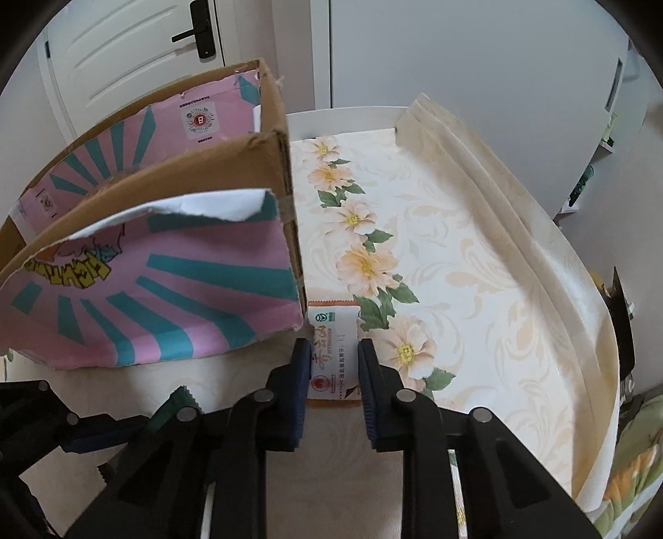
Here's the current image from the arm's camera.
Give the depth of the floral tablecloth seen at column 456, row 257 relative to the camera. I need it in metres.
0.159 metres
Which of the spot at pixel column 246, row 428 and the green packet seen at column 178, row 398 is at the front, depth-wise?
the spot at pixel column 246, row 428
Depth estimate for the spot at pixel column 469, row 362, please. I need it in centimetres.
12.2 centimetres
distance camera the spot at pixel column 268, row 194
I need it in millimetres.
61 millimetres
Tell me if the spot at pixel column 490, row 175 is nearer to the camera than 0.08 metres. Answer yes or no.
no
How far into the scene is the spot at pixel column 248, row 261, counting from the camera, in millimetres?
84 millimetres
